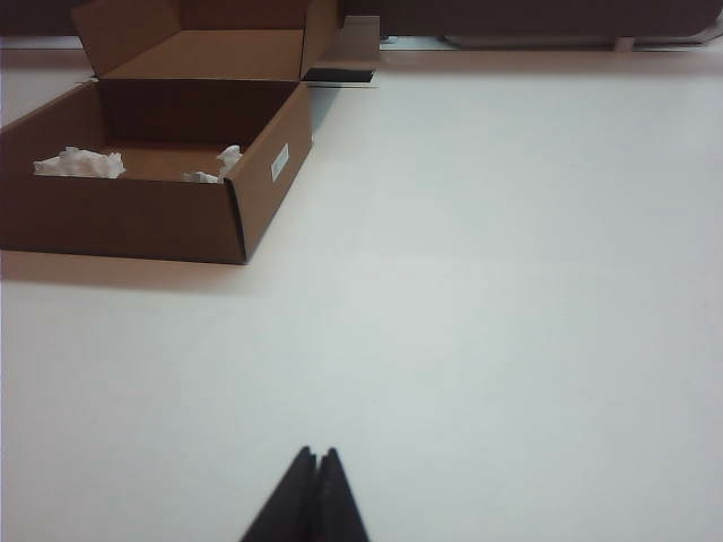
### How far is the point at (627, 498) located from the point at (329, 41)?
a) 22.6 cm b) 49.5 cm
b) 49.5 cm

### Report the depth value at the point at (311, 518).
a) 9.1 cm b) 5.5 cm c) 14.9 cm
a) 9.1 cm

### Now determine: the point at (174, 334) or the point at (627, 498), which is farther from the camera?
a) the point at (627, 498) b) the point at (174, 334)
b) the point at (174, 334)

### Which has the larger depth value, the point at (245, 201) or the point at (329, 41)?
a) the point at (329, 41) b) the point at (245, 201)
a) the point at (329, 41)

